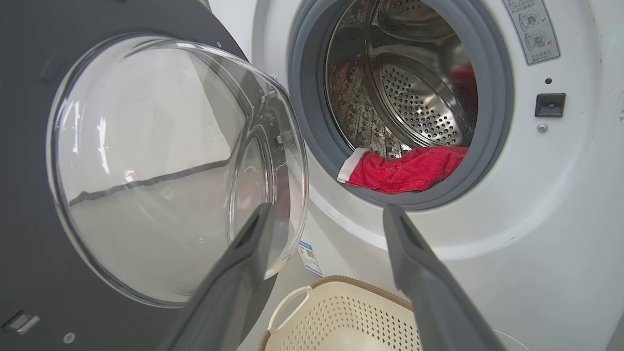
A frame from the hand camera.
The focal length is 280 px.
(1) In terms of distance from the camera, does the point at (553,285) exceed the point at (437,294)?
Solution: yes
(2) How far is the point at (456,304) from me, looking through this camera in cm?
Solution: Around 6 cm.
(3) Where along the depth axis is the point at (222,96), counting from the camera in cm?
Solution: Close to 27 cm.
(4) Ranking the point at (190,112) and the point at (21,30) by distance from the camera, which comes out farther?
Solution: The point at (190,112), by depth.
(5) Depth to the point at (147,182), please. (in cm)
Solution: I'd say 21 cm.
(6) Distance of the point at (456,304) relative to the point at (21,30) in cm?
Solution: Roughly 26 cm in a straight line.
